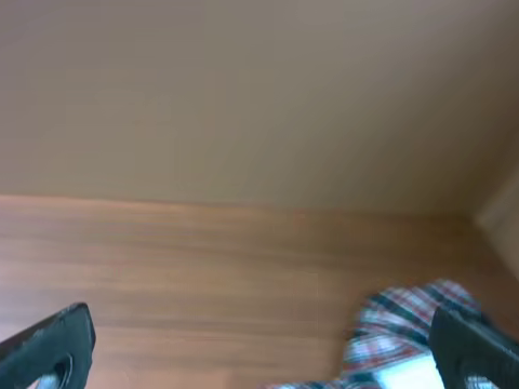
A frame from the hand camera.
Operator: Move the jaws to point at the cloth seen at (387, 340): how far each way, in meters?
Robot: right: 0.137, down: 0.258
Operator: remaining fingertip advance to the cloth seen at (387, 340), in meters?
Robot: 0.232
